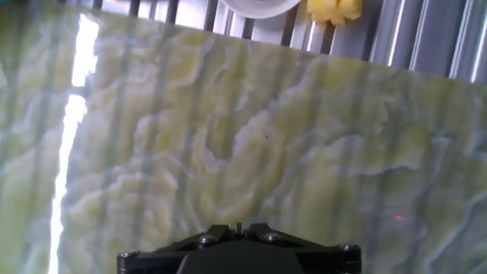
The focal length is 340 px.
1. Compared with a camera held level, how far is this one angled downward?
84 degrees
